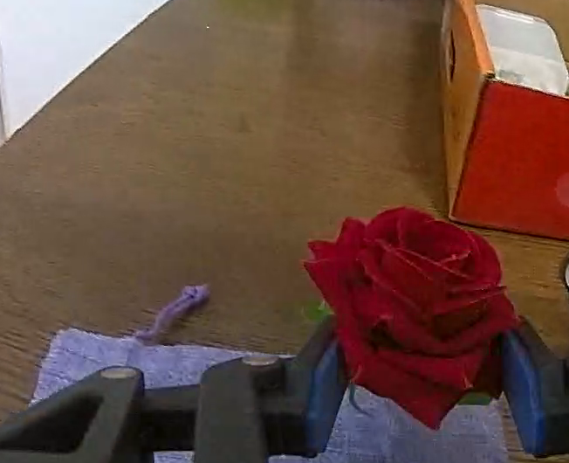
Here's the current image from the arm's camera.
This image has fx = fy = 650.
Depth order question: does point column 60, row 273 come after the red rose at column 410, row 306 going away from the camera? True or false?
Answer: true
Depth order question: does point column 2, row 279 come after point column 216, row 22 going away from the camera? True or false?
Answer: false
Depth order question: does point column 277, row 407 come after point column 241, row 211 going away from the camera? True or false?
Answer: false
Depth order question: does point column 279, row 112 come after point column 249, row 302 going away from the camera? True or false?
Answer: true
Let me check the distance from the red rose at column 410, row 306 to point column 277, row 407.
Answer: 3.7cm
